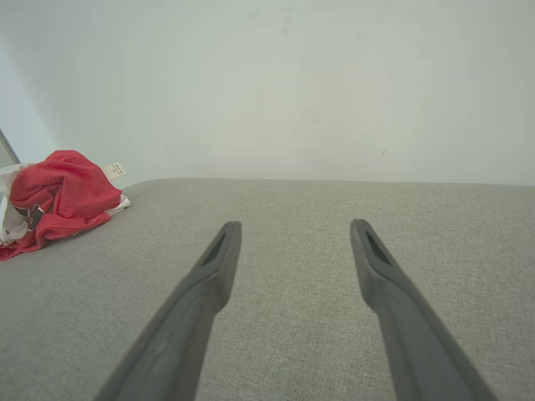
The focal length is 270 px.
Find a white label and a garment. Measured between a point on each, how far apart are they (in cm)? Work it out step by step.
White label: at (113, 170), depth ~ 46.0 cm
Garment: at (61, 198), depth ~ 38.7 cm
Gap in the image plane ~ 6.0 cm
Depth gap = 46.0 - 38.7 = 7.3 cm
Distance = sqrt(gap in the image plane**2 + depth gap**2) = sqrt(6.0**2 + 7.3**2) = 9.4 cm
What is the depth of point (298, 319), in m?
0.217
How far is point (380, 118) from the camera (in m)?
0.525
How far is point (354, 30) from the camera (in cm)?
47.2
